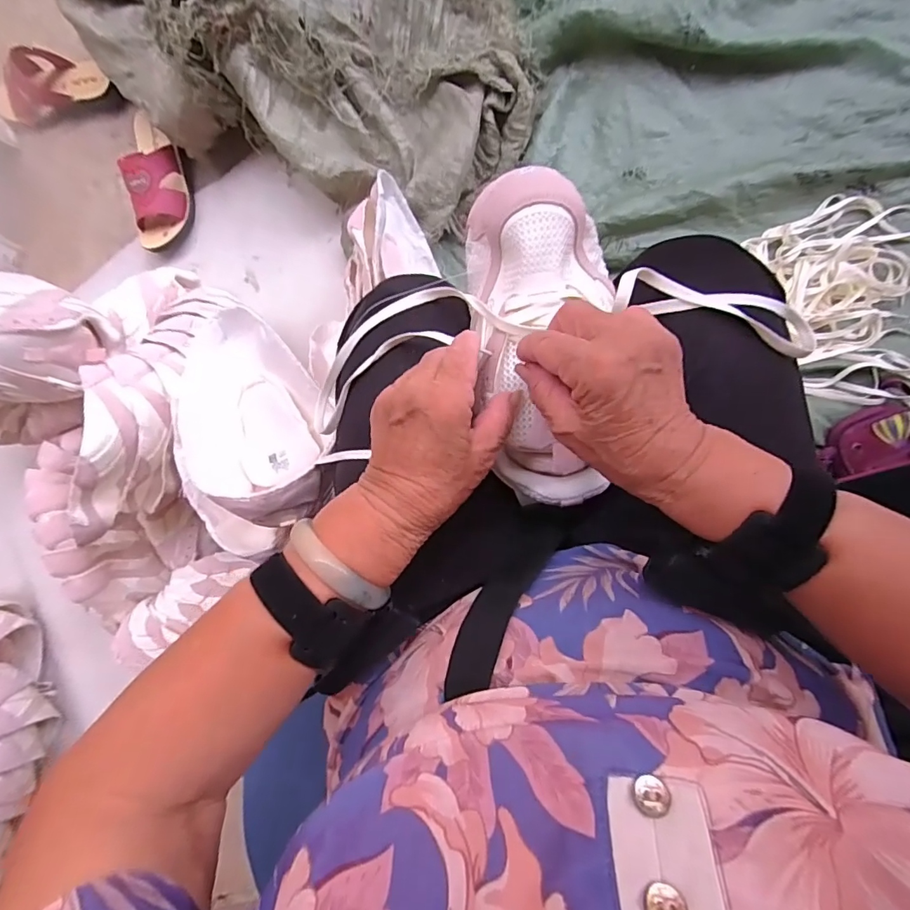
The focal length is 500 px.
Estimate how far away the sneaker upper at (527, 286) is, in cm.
34.3
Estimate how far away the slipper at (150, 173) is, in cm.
77.7
